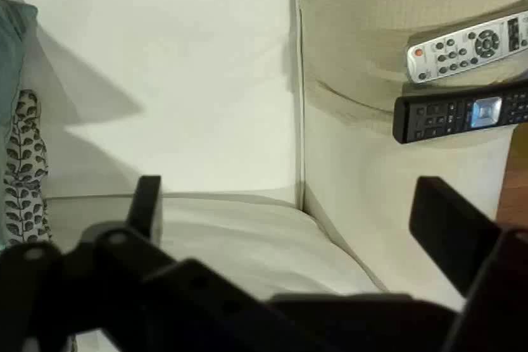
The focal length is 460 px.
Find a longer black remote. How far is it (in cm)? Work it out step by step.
Position in the image: (445, 113)
Edge pixels: (474, 88), (480, 129)
Size in pixels = √((480 - 474)² + (129 - 88)²) = 41 px
Real size ≈ 4.8 cm
Distance = focal length · real size / size in pixels = 460 · 4.8 / 41 = 53.9 cm
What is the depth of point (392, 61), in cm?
52.7
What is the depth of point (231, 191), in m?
0.83
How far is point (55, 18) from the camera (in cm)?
67.6
